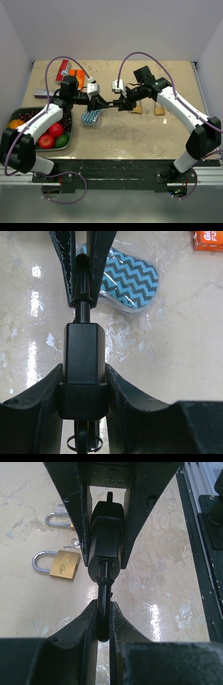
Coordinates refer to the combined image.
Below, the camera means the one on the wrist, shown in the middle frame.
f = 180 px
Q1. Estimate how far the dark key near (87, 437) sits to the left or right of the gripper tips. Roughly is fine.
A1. right 2 millimetres

